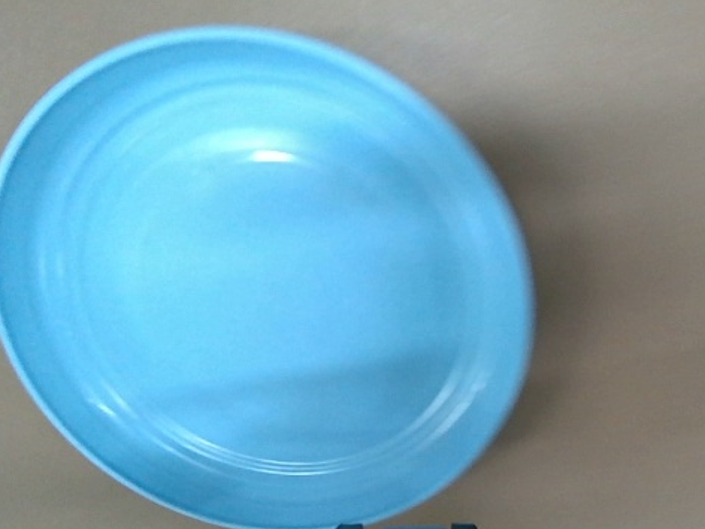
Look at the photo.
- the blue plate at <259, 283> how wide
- 19.5 cm
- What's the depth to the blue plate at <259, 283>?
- 22.7 cm
